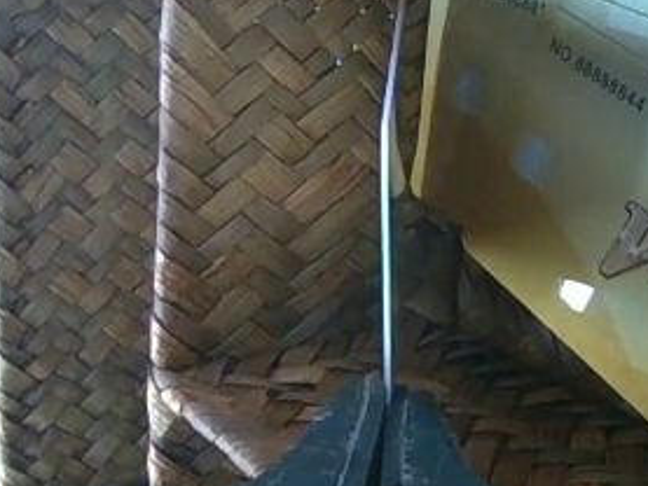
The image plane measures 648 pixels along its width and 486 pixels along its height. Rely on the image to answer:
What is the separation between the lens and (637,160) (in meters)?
0.17

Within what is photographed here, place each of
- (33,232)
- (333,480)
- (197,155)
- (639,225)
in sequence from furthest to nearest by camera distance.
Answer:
(33,232)
(197,155)
(639,225)
(333,480)

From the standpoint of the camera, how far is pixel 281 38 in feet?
0.65

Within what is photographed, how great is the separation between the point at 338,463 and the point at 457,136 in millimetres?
112

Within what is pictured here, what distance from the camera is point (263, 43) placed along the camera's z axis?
196mm

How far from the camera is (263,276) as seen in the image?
21.2cm

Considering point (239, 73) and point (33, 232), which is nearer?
point (239, 73)

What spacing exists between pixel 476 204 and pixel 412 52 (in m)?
0.04

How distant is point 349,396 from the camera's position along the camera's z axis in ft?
0.46

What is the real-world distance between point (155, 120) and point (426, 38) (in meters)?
0.12

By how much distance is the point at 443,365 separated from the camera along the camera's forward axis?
0.724ft

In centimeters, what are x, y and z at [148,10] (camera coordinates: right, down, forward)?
(-4.9, -6.6, 29.6)

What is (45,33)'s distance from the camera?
0.28 metres

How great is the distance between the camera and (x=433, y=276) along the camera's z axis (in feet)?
0.78

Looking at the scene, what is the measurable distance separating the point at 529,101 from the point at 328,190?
0.157 feet

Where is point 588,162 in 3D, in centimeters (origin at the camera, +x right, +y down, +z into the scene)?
(4.8, -1.5, 17.9)

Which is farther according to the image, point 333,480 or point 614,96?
point 614,96

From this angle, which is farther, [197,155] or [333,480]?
[197,155]

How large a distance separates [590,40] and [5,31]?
0.17 meters

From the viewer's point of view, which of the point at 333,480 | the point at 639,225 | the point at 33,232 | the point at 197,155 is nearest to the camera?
the point at 333,480

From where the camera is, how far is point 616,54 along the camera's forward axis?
0.563 ft

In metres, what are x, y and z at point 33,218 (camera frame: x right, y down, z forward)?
(-0.081, -0.007, 0.294)

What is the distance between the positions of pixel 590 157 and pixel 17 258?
179mm
